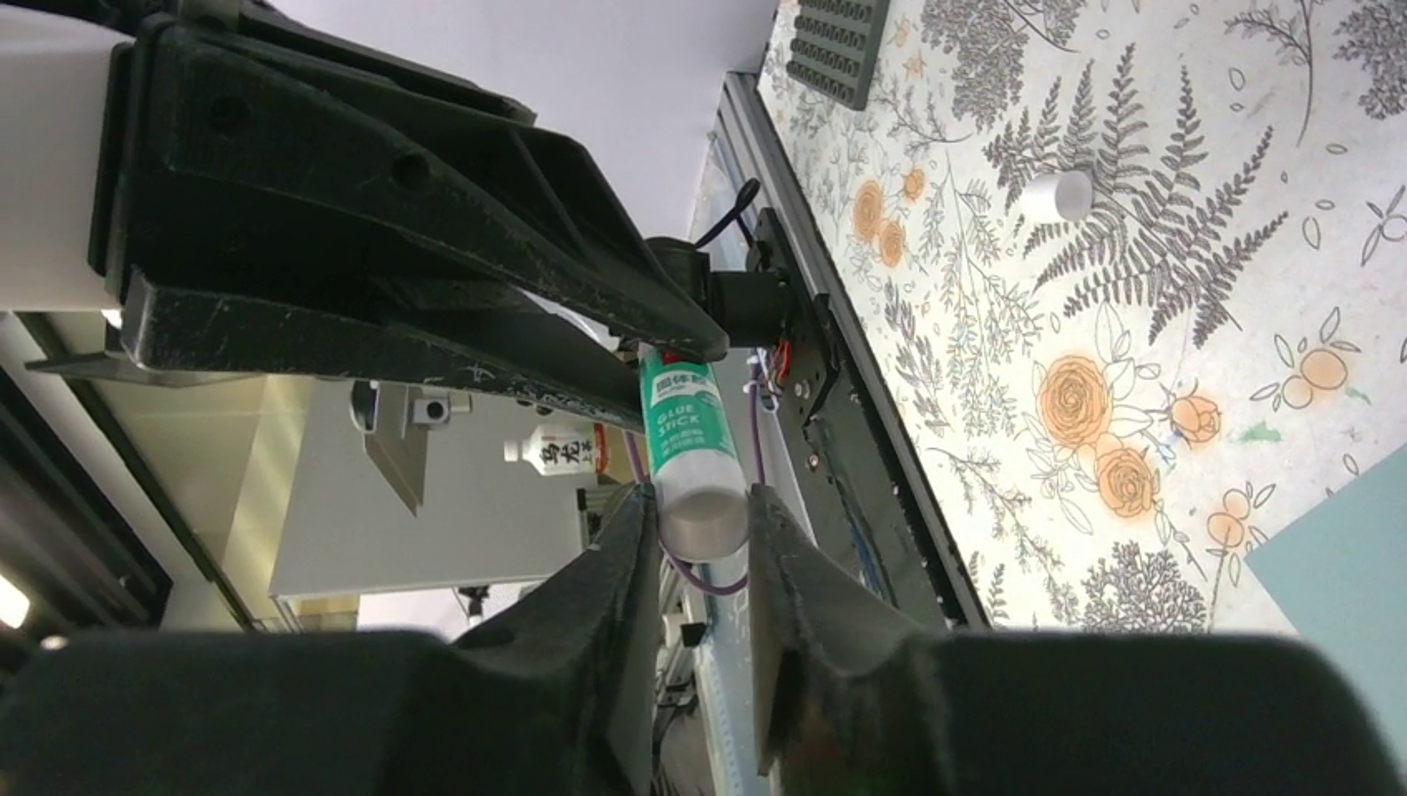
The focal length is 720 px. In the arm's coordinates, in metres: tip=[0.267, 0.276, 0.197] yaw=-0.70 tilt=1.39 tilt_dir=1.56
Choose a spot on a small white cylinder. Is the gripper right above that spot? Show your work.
Small white cylinder: at (1057, 198)
Going straight down, the gripper lands at: (1360, 462)
Error right in the picture: about -0.096 m
Error up in the picture: about 0.098 m
Picture right, in the arm's axes = (cos(yaw), sin(yaw)) = (cos(-0.70), sin(-0.70)) = (0.765, -0.644)
Picture up, in the arm's axes = (-sin(yaw), cos(yaw)) = (0.644, 0.765)
Move = error right * picture right + error up * picture up = -0.096 * (0.765, -0.644) + 0.098 * (0.644, 0.765) = (-0.010, 0.137) m
Goal = tip + move = (0.267, 0.276) + (-0.010, 0.137) = (0.257, 0.413) m
Length of the move = sqrt((-0.010)^2 + 0.137^2) = 0.137 m
Lined up (within 0.02 m)? 0.137 >= 0.02, so no
